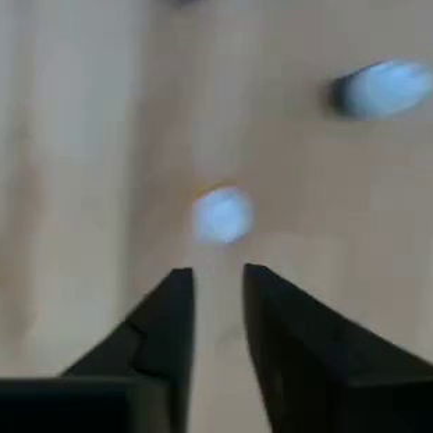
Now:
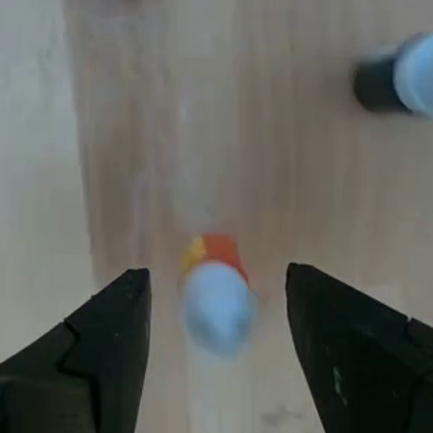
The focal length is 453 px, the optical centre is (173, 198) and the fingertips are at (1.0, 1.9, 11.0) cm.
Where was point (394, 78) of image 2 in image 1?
[345, 93]
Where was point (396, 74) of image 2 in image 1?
[346, 90]
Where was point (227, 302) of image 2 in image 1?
[227, 207]
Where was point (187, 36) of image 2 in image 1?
[221, 43]
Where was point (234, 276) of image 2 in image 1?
[233, 193]
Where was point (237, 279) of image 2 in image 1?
[235, 194]
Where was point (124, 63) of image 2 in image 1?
[175, 53]
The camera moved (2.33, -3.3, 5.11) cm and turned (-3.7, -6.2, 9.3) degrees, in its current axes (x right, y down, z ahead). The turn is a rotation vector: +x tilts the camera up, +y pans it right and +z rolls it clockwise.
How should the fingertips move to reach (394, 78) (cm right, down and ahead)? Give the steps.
Same point in image 1: (345, 93)
Lens distortion: small
With the camera's turn undone = (345, 93) rotated by (3.7, 6.2, -9.3) degrees = (384, 23)
Disparity in y = 23 - 78 = -55 px
Pixels from centre = 23 - 198 = -175 px
Depth = (focal length * move down - pixels from centre * move ahead) / disparity = (453 * (-3.3) - (-175) * 5.11) / (-55) = (-1494.9 - (-894.25)) / (-55) = -600.65 / (-55) = 10.9 cm
Right of the camera = (x - centre x) * depth / focal length = (394 - 173) * 10.9 / 453 = 5.3 cm
Down from the camera = (y - centre y) * depth / focal length = (78 - 198) * 10.9 / 453 = -2.9 cm
Offset = (right, down, depth) - fingertips = (5.3, -2.9, 10.9) - (1.0, 1.9, 11.0) = (4.3, -4.8, -0.1) cm
Between the fingers? no
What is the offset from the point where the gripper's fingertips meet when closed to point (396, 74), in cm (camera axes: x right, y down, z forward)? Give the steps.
Same point in image 1: (346, 90)
Lens distortion: small
With the camera's turn undone = (346, 90) rotated by (3.7, 6.2, -9.3) degrees = (385, 20)
Disparity in y = 20 - 74 = -54 px
Pixels from centre = 20 - 198 = -178 px
Depth = (focal length * move down - pixels from centre * move ahead) / disparity = (453 * (-3.3) - (-178) * 5.11) / (-54) = (-1494.9 - (-909.58)) / (-54) = -585.32 / (-54) = 10.8 cm
Right of the camera = (x - centre x) * depth / focal length = (396 - 173) * 10.8 / 453 = 5.3 cm
Down from the camera = (y - centre y) * depth / focal length = (74 - 198) * 10.8 / 453 = -3.0 cm
Offset = (right, down, depth) - fingertips = (5.3, -3.0, 10.8) - (1.0, 1.9, 11.0) = (4.3, -4.9, -0.2) cm
Between the fingers? no
